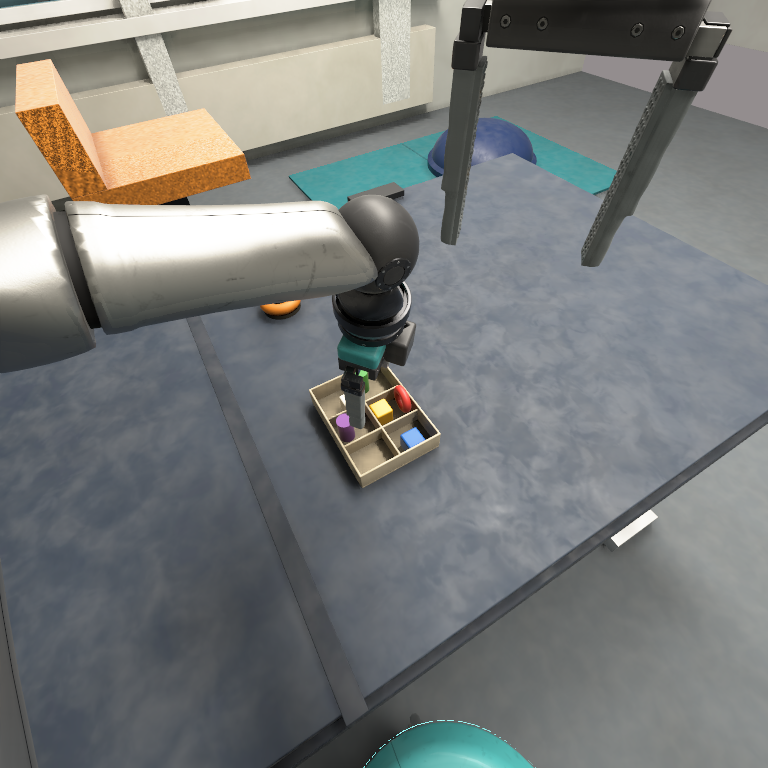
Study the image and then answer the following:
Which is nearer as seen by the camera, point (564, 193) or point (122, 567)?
point (122, 567)

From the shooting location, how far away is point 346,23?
2.599 metres

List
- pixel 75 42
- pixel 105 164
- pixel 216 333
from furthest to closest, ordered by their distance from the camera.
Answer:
pixel 75 42 → pixel 105 164 → pixel 216 333

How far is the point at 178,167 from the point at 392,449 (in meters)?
1.258

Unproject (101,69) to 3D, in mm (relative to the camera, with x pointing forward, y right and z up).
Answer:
(2188, -1516, 1688)

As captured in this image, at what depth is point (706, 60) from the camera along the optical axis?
6.72 inches

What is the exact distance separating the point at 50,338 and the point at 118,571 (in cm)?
39.9

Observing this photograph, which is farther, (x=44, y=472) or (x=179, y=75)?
(x=179, y=75)

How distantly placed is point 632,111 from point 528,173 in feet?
9.813

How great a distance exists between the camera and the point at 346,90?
2.723 meters

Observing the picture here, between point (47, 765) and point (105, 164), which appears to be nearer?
point (47, 765)

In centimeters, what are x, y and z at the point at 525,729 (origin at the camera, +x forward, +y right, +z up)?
(91.5, 31.7, -77.5)

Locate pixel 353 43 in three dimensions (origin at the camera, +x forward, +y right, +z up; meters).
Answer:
(2.568, -0.192, 2.145)

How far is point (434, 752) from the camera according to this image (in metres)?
0.606

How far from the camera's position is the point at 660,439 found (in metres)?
0.548

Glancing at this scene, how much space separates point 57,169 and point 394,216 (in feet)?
4.364

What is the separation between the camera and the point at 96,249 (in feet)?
0.626

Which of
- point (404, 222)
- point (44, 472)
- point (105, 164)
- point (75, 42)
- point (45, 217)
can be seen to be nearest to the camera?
point (45, 217)

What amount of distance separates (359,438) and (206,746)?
334mm

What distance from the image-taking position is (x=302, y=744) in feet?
1.257

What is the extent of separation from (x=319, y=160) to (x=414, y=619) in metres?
3.003

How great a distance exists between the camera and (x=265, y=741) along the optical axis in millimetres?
373

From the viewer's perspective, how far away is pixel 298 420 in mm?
593
